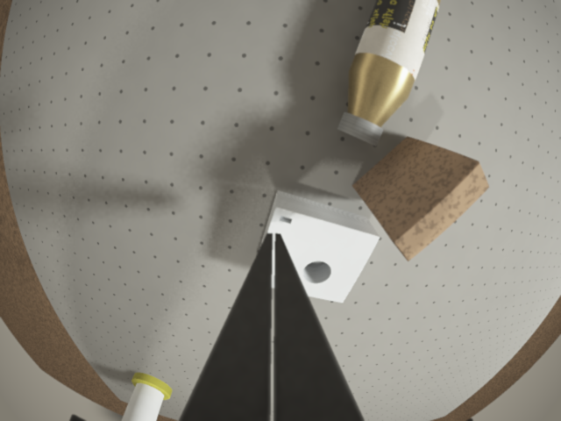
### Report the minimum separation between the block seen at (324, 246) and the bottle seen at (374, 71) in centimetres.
6.2

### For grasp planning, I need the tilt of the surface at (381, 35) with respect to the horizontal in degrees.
40

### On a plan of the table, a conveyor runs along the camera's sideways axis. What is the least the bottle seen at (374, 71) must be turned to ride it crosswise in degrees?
16

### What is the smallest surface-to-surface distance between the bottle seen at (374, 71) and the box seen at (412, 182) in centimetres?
2.1

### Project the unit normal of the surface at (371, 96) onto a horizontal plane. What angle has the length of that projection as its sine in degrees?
29

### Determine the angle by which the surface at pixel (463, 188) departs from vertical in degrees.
89

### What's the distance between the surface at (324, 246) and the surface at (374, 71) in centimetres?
12.8

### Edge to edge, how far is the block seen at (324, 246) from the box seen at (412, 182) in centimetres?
1.4

